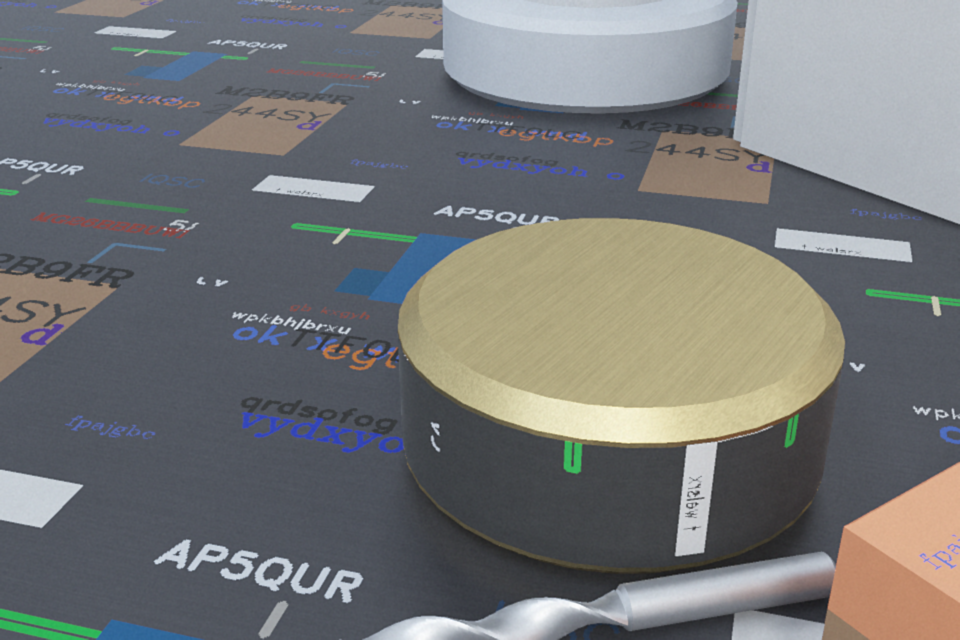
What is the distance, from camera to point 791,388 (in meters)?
0.185

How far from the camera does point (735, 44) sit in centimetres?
50.8

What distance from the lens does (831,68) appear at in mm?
346

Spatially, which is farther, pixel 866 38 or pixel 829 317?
pixel 866 38

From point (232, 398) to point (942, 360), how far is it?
0.541ft

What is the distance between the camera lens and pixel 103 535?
8.03 inches

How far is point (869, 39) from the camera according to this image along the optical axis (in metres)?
0.332

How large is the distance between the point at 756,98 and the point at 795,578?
0.747 feet

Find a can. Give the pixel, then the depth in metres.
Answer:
(617, 393), 0.181 metres

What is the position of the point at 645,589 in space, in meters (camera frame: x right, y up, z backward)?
(0.027, -0.044, -0.180)

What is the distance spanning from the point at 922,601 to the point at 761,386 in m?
0.050

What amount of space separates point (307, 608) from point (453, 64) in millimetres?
300

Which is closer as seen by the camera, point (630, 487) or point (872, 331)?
point (630, 487)

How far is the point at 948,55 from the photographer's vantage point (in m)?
0.313

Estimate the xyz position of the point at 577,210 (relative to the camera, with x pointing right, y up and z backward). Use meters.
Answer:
(0.030, 0.034, -0.338)

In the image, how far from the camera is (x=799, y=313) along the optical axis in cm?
20.5

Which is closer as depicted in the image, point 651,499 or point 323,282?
point 651,499

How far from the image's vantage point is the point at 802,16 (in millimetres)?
349
